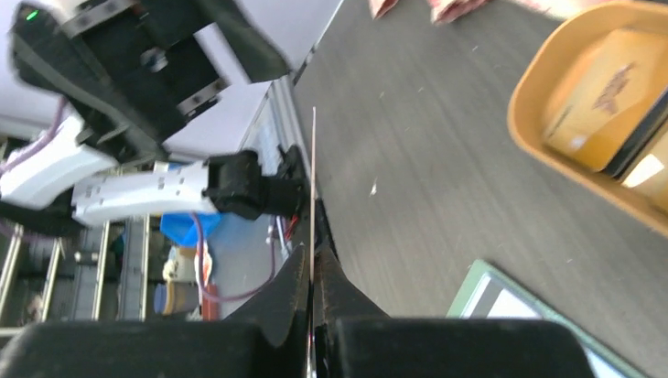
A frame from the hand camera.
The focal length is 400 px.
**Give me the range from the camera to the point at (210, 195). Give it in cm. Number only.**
53.5

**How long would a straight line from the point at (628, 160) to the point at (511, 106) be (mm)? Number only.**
83

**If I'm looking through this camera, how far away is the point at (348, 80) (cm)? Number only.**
58.3

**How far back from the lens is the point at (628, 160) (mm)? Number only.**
254

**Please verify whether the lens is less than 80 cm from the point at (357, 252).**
Yes.

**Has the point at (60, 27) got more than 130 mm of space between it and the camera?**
Yes.

